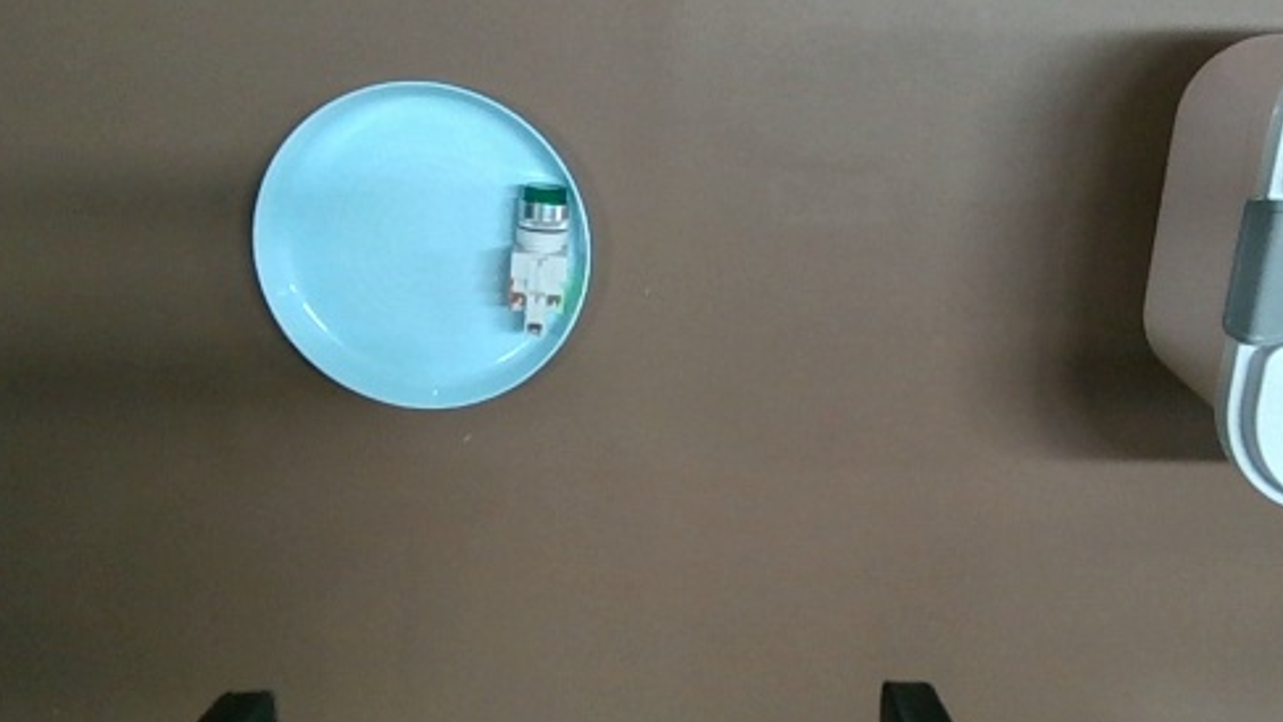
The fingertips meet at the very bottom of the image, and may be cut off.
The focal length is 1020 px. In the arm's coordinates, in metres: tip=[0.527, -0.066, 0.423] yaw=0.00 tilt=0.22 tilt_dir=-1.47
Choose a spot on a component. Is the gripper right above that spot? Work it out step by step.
Component: pixel (541, 246)
Where the gripper would land: (612, 201)
Gap right in the picture ~ -0.038 m
Gap up in the picture ~ -0.018 m
Picture right, in the arm's axes = (cos(yaw), sin(yaw)) = (cos(0.00), sin(0.00)) = (1.000, 0.000)
Picture up, in the arm's axes = (-sin(yaw), cos(yaw)) = (0.000, 1.000)
Move = gap right * picture right + gap up * picture up = -0.038 * (1.000, 0.000) + (-0.018) * (0.000, 1.000) = (-0.038, -0.018) m
New position = tip + move = (0.527, -0.066) + (-0.038, -0.018) = (0.489, -0.084) m
Distance to move = sqrt((-0.038)**2 + (-0.018)**2) = 0.042 m
Lined up (within 0.02 m)? 0.042 >= 0.02, so no
